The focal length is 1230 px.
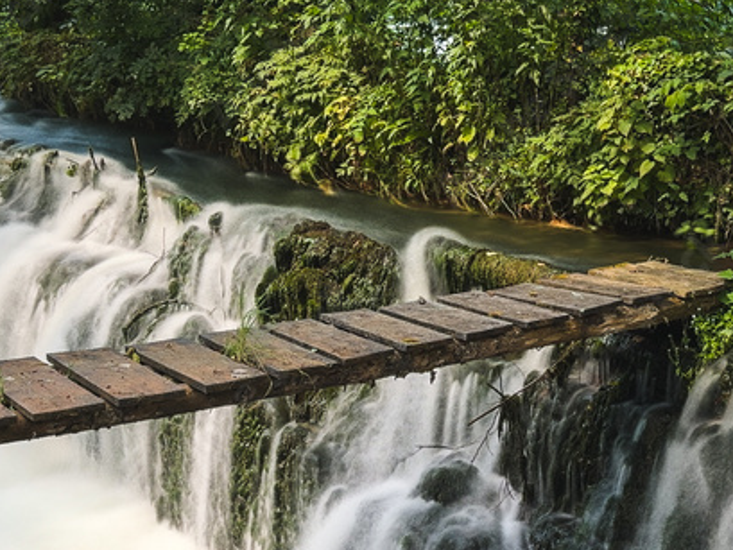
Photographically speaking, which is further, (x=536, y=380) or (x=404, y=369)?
(x=536, y=380)

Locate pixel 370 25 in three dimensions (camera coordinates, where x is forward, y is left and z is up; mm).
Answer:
(11163, -42, 2187)

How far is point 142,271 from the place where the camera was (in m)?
9.81

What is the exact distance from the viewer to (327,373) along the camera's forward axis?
5.28 meters

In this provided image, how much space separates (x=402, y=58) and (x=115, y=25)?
5.27 meters

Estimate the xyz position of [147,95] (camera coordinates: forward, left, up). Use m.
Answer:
(13.92, 2.39, 1.95)

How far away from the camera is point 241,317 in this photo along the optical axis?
8.74 metres

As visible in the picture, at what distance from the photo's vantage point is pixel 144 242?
10.4 m

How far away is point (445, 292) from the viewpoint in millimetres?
7703

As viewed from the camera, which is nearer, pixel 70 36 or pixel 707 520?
pixel 707 520

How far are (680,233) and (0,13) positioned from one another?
11457mm

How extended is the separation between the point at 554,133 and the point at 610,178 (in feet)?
2.70

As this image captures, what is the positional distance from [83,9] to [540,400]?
33.5 feet

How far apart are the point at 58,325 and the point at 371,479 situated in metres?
3.69

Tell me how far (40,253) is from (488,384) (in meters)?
5.26

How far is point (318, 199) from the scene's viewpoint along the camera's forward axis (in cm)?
1069

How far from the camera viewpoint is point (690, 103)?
7998 millimetres

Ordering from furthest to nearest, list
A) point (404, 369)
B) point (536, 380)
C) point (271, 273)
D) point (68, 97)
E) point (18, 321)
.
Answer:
point (68, 97) → point (18, 321) → point (271, 273) → point (536, 380) → point (404, 369)

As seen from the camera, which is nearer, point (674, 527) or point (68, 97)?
point (674, 527)

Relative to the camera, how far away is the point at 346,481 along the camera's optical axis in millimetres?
7463

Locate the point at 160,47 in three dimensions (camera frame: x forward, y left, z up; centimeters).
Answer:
(1409, 228, 250)

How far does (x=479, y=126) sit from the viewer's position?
9.56 metres

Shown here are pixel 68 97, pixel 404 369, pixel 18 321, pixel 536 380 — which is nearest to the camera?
pixel 404 369
